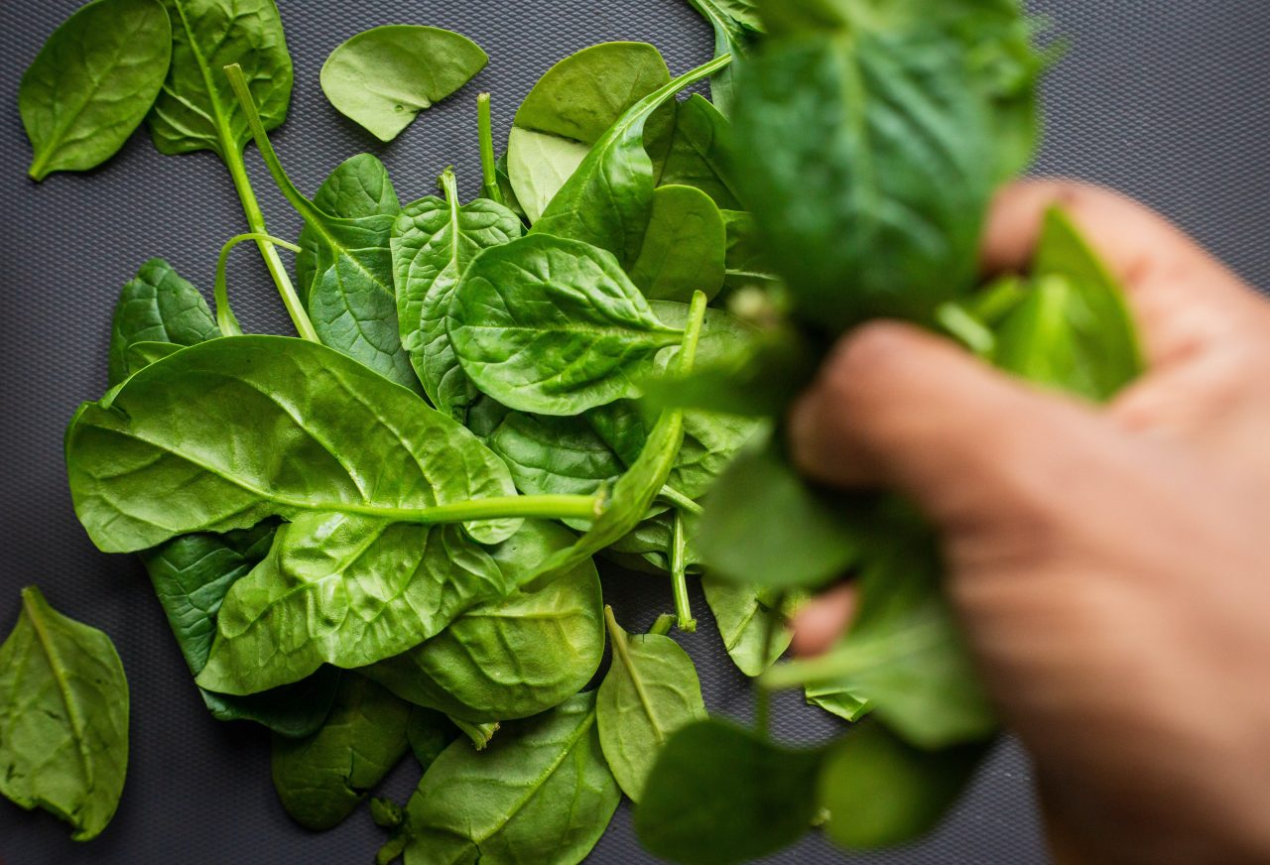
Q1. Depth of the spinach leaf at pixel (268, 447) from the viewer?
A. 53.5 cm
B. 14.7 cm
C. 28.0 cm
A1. C. 28.0 cm

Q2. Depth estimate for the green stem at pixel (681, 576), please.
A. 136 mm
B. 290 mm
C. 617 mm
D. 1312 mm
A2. B. 290 mm

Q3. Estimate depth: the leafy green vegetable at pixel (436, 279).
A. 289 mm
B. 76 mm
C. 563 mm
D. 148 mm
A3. A. 289 mm

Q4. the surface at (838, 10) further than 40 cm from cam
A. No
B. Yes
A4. A. No

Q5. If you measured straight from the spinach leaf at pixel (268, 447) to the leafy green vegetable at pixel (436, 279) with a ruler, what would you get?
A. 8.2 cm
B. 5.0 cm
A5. B. 5.0 cm

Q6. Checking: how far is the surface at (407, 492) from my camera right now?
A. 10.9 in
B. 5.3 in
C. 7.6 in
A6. A. 10.9 in

